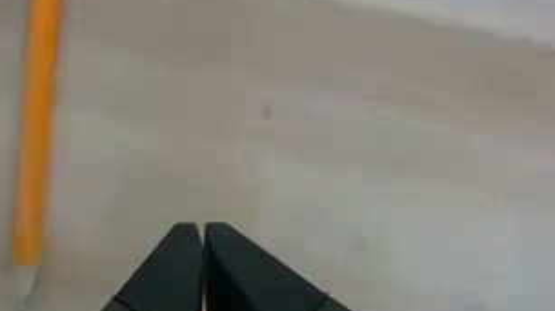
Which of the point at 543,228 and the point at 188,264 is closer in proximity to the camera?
the point at 188,264

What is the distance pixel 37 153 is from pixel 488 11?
0.131 metres

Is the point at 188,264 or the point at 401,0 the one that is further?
the point at 401,0

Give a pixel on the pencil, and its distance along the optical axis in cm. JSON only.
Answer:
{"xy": [39, 46], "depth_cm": 15.2}

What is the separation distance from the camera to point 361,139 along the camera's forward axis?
0.170 meters

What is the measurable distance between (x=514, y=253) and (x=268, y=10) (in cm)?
9.5

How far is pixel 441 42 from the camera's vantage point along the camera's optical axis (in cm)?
17.6

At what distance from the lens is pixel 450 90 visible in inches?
6.93

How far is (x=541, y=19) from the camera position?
18.2 cm

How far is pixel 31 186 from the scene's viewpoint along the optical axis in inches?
5.91

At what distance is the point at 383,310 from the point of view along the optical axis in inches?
6.66

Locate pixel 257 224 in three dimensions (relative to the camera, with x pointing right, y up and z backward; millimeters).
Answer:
(-6, -19, -163)

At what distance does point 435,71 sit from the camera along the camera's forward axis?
0.176 meters

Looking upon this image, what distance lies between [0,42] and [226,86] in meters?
0.064

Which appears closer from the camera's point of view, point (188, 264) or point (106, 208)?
point (188, 264)

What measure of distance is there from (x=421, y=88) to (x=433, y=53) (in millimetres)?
10

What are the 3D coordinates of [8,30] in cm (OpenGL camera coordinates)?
(-7.4, 3.5, -15.2)

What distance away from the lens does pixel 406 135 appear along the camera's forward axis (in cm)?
17.3
